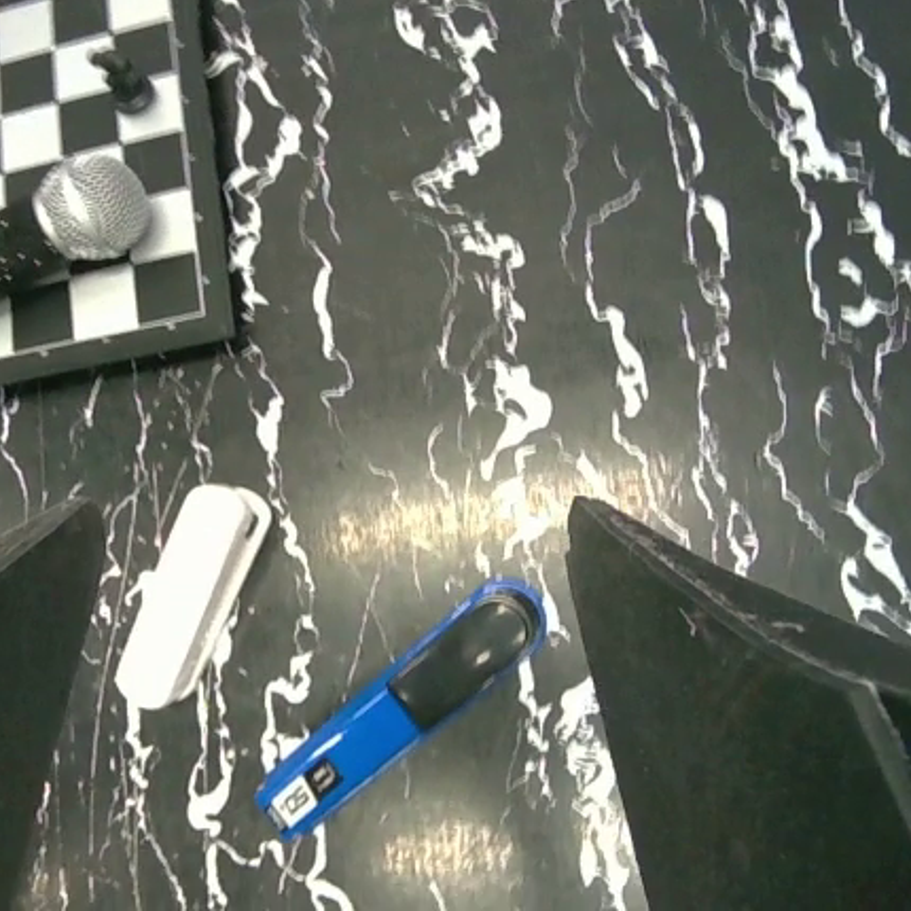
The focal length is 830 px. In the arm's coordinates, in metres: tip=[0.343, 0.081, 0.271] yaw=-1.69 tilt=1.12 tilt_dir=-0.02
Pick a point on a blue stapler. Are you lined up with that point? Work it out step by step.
Blue stapler: at (492, 630)
Where the gripper would land if lowered straight down: (442, 580)
Offset right in the image ≈ 0.024 m
Offset up in the image ≈ -0.021 m
Image right, in the arm's axes = (cos(yaw), sin(yaw)) = (cos(-1.69), sin(-1.69)) = (-0.119, -0.993)
Image up, in the arm's axes = (-sin(yaw), cos(yaw)) = (0.993, -0.119)
Move = offset right * image right + offset up * image up = 0.024 * (-0.119, -0.993) + (-0.021) * (0.993, -0.119) = (-0.024, -0.021) m
Target = tip + move = (0.343, 0.081) + (-0.024, -0.021) = (0.319, 0.060) m
Distance to move = sqrt((-0.024)^2 + (-0.021)^2) = 0.032 m
Lined up (within 0.02 m)? 0.032 >= 0.02, so no
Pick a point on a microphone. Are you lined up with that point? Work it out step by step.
Microphone: at (87, 212)
Where the gripper would land if lowered straight down: (442, 580)
Offset right in the image ≈ -0.157 m
Offset up in the image ≈ 0.169 m
Image right, in the arm's axes = (cos(yaw), sin(yaw)) = (cos(-1.69), sin(-1.69)) = (-0.119, -0.993)
Image up, in the arm's axes = (-sin(yaw), cos(yaw)) = (0.993, -0.119)
Move = offset right * image right + offset up * image up = -0.157 * (-0.119, -0.993) + 0.169 * (0.993, -0.119) = (0.187, 0.136) m
Target = tip + move = (0.343, 0.081) + (0.187, 0.136) = (0.530, 0.217) m
Distance to move = sqrt(0.187^2 + 0.136^2) = 0.231 m
Lined up (within 0.02 m)? 0.231 >= 0.02, so no
